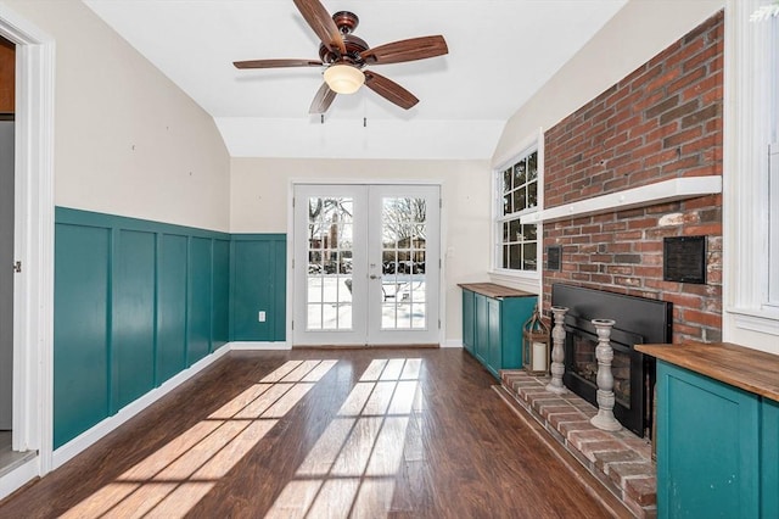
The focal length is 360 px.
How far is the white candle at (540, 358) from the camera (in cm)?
305.9
